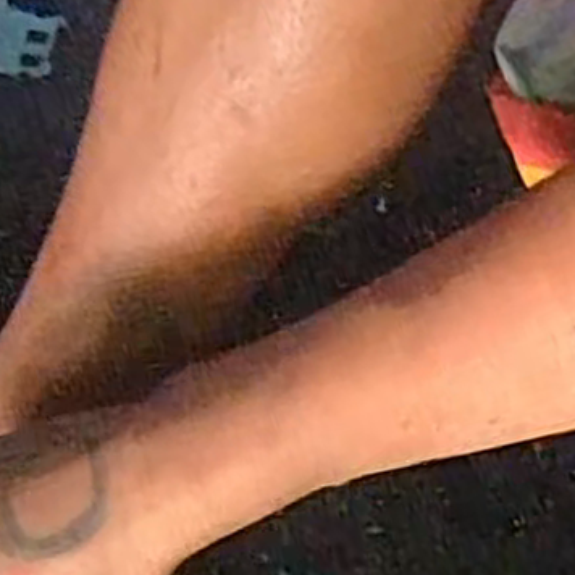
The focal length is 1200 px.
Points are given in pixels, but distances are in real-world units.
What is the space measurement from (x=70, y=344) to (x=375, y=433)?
164 mm

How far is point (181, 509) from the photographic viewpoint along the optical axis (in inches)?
12.99

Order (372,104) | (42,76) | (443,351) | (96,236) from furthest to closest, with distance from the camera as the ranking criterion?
(42,76) > (96,236) > (372,104) > (443,351)

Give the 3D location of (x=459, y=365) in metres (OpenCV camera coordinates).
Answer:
(0.045, 0.021, 0.327)

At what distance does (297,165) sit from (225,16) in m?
0.057

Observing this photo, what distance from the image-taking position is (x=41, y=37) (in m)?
0.731

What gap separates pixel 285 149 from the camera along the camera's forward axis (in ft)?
1.309

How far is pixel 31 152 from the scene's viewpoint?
733 millimetres

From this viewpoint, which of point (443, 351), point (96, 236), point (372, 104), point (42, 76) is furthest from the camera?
point (42, 76)

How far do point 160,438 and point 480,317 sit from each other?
92 millimetres

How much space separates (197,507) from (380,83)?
0.150 metres

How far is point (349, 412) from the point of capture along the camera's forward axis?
12.98 inches

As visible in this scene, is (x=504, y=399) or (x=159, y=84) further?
(x=159, y=84)

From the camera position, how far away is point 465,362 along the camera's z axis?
327mm

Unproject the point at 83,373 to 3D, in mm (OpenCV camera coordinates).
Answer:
(-79, 34, 462)

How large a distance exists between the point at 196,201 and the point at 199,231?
0.042 feet

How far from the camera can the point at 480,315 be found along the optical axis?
32.4 cm

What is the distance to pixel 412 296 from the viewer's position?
0.334 metres

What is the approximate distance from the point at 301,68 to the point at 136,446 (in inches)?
5.18

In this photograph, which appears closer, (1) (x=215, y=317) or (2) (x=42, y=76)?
(1) (x=215, y=317)

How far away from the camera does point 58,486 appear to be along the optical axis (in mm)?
336

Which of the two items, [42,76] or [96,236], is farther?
[42,76]

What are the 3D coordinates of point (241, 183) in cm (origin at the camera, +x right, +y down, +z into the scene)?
(-1.6, -3.5, 40.7)
